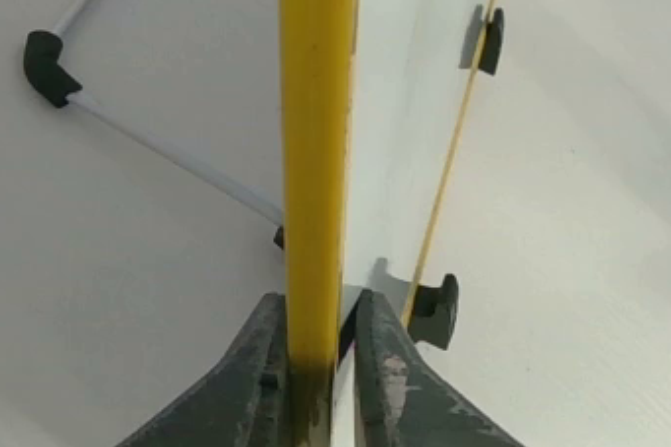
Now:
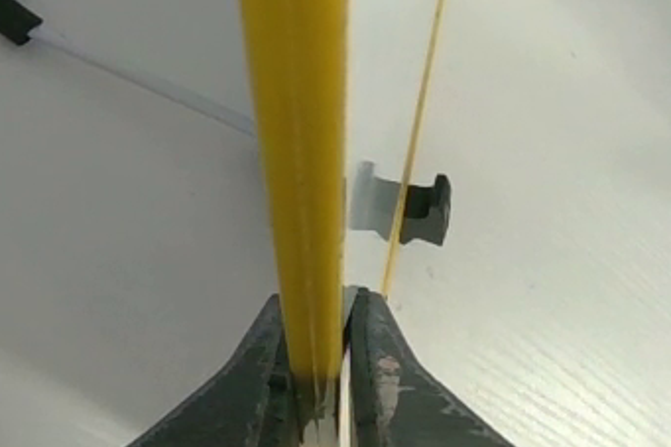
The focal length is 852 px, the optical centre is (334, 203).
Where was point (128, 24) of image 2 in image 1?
[161, 98]
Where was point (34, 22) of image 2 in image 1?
[74, 87]
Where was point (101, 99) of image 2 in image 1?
[131, 163]
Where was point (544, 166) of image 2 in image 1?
[545, 260]
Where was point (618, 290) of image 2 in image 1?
[617, 386]
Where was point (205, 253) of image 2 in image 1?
[218, 313]
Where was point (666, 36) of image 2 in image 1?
[665, 149]
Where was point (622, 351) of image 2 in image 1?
out of view
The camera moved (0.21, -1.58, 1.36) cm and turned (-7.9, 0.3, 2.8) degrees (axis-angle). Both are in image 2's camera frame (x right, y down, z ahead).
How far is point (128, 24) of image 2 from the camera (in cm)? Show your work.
Same point in image 1: (161, 98)
Lens distortion: small
Corrected for the turn = (161, 98) rotated by (7.9, -0.3, -2.8) degrees = (144, -15)
Disparity in y = -15 - 24 = -39 px
Pixels from centre = -15 - 203 = -218 px
Depth = (focal length · move down - pixels from centre · move ahead) / disparity = (852 · (-1.58) - (-218) · 1.36) / (-39) = (-1346.16 - (-296.48)) / (-39) = -1049.68 / (-39) = 26.9 cm
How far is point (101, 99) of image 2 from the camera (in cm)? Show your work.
Same point in image 1: (131, 163)
Lens distortion: small
Corrected for the turn = (131, 163) rotated by (7.9, -0.3, -2.8) degrees = (118, 54)
Disparity in y = 54 - 99 = -45 px
Pixels from centre = 54 - 203 = -149 px
Depth = (focal length · move down - pixels from centre · move ahead) / disparity = (852 · (-1.58) - (-149) · 1.36) / (-45) = (-1346.16 - (-202.64)) / (-45) = -1143.52 / (-45) = 25.4 cm
